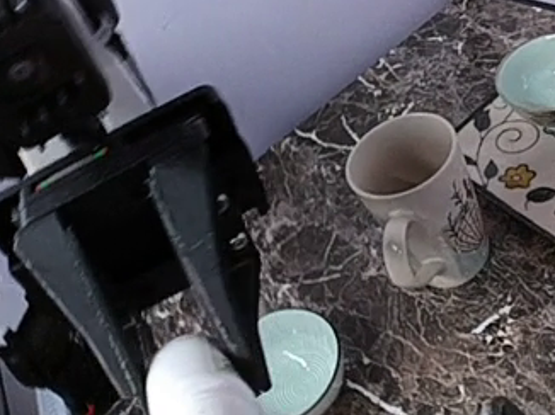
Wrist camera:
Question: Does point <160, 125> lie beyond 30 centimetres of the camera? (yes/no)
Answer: No.

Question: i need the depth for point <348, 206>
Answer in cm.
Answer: The camera sees point <348, 206> at a depth of 64.0 centimetres.

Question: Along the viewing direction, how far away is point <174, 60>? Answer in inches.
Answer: From the lens, point <174, 60> is about 28.7 inches away.

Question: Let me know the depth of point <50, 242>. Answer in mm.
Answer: Point <50, 242> appears at a camera distance of 179 millimetres.

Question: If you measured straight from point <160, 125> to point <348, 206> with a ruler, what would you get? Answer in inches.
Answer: The vector from point <160, 125> to point <348, 206> has a length of 17.8 inches.

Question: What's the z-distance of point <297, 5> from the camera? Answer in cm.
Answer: The range from the camera to point <297, 5> is 77.4 centimetres.

